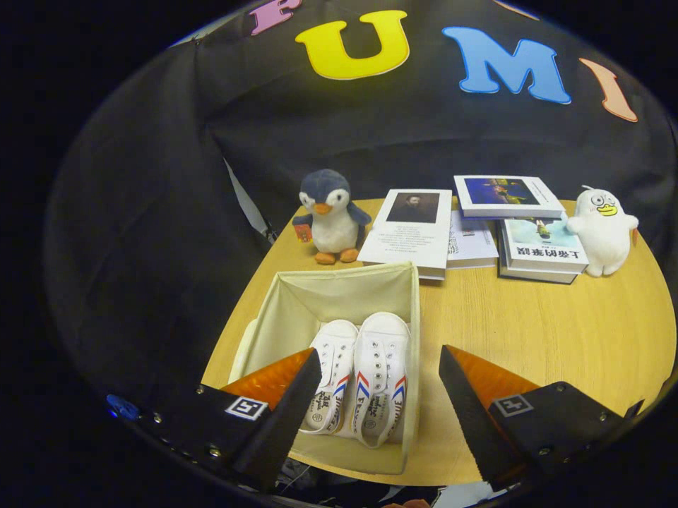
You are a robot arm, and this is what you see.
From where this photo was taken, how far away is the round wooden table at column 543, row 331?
10.0 inches
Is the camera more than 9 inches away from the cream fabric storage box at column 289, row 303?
yes
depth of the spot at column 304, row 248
25.0 inches
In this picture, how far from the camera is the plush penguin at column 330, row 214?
18.0 inches
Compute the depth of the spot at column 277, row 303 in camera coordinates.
12.1 inches
